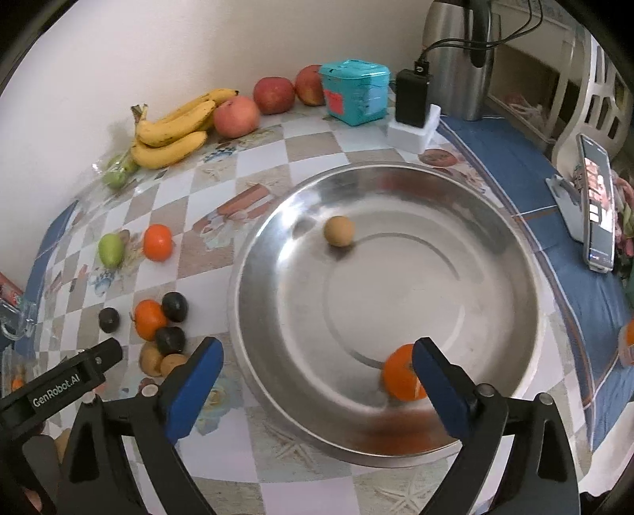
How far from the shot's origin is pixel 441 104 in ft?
0.973

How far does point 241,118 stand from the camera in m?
0.290

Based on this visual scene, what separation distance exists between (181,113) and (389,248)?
0.403 metres

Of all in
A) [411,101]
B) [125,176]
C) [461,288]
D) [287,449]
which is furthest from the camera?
[125,176]

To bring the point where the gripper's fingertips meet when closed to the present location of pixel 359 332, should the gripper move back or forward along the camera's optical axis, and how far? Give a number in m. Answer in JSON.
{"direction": "forward", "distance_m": 0.039}

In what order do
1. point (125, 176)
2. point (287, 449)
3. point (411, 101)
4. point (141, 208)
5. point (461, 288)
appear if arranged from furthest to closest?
point (125, 176)
point (141, 208)
point (411, 101)
point (461, 288)
point (287, 449)

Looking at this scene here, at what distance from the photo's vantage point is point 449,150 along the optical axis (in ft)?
0.821

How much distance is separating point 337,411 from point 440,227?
0.174 m

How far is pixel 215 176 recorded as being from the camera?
279mm

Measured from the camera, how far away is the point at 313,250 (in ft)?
0.670

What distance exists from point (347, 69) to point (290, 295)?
11.22 inches

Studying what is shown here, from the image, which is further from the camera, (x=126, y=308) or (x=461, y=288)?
(x=126, y=308)

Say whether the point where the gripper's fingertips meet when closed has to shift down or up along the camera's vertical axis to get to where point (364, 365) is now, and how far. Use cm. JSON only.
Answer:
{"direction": "down", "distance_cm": 2.8}

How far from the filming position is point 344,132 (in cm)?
28.8

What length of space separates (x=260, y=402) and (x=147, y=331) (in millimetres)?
121

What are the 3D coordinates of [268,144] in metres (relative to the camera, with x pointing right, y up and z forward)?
(-0.065, 0.175, 0.295)

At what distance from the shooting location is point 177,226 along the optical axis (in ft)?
0.816

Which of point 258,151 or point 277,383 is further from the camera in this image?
point 258,151

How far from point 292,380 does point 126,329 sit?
7.56 inches

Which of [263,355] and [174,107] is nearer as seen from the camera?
[263,355]

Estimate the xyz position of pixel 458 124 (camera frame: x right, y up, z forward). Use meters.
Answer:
(0.225, 0.233, 0.282)

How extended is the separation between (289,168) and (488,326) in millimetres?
254

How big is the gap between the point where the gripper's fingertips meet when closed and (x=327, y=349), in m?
0.041

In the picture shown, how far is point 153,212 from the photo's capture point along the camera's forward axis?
27.2 cm

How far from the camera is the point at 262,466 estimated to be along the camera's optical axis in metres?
0.129

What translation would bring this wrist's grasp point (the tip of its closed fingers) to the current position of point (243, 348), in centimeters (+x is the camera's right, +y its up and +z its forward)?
(-4.6, -1.1, 1.2)

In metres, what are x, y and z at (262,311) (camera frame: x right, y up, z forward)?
(-0.039, -0.028, 0.172)
